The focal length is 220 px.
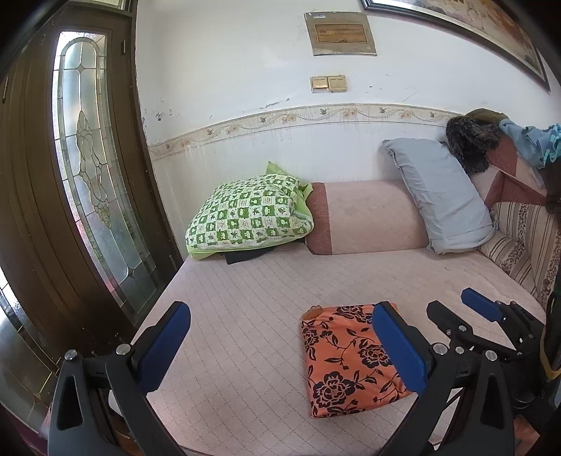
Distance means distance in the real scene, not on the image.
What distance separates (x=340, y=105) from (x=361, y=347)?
3.254 feet

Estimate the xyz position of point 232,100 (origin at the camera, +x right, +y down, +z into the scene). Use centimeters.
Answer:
(-24.1, -71.0, 91.3)

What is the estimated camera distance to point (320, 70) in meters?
0.784

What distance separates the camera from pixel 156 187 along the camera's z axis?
3.564ft

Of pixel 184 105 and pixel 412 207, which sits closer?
pixel 412 207

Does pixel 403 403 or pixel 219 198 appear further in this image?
pixel 219 198

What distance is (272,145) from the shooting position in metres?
1.002

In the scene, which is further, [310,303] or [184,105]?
[184,105]

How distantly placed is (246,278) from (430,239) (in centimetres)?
71.7

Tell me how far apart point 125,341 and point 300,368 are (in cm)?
90.3

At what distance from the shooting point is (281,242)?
30.88 inches

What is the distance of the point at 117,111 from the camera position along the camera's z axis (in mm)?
726

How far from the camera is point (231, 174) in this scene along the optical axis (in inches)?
43.55

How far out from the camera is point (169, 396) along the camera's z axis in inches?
13.82

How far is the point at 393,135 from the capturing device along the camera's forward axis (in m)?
0.871

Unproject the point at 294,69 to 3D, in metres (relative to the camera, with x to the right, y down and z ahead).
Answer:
(0.072, -0.823, 0.801)

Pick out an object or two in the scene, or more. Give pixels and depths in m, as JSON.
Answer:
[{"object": "grey pillow", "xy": [445, 196], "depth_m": 0.639}, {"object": "pink quilted bed", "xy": [245, 316], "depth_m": 0.589}, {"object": "green checked pillow", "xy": [245, 218], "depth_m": 0.744}, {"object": "pink bolster", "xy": [368, 218], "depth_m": 0.794}]

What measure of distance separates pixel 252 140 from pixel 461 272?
1102mm
